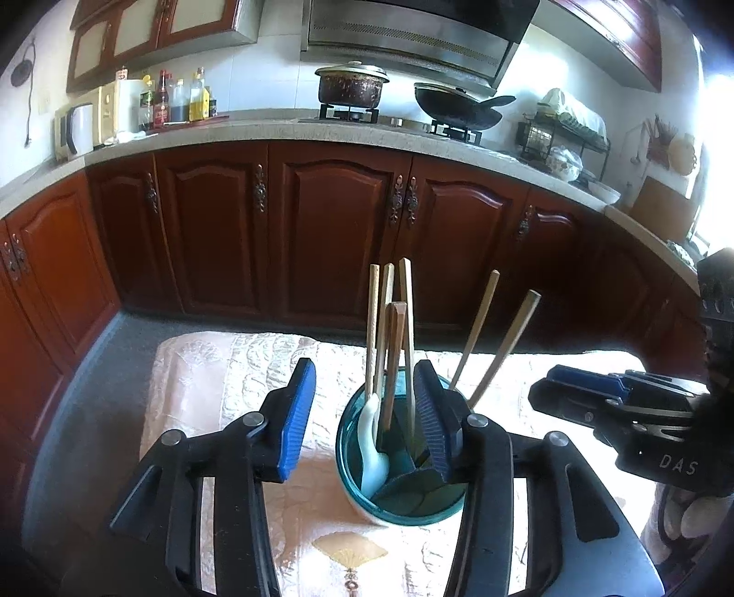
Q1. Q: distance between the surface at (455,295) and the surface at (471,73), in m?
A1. Approximately 1.002 metres.

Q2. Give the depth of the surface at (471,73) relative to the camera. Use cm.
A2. Close to 88.5 centimetres.

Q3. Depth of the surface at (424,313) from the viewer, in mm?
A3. Maybe 1037 millimetres.

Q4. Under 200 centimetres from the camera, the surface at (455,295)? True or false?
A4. True

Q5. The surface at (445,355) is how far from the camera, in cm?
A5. It's about 35.6 centimetres away.

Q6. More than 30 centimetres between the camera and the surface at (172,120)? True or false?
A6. True

